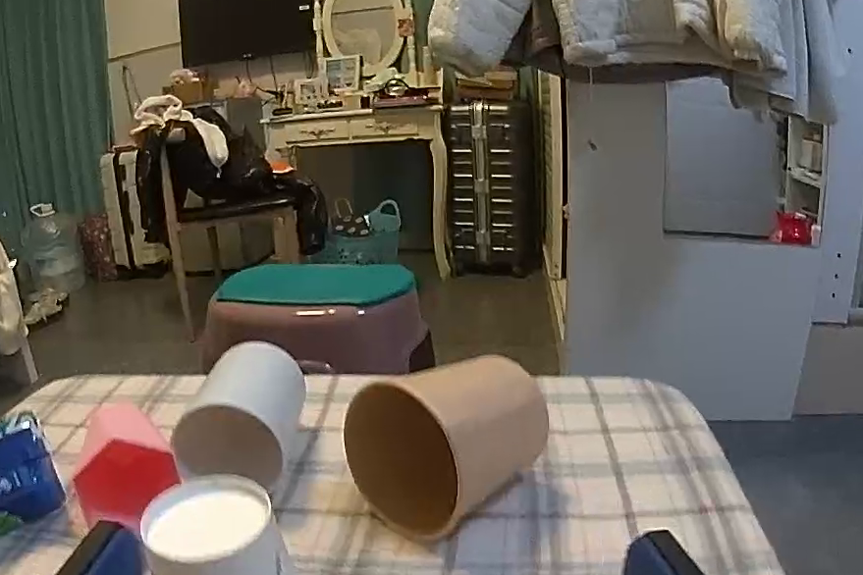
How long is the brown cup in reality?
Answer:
In the real world, the longest dimension of the brown cup is about 11.6 cm.
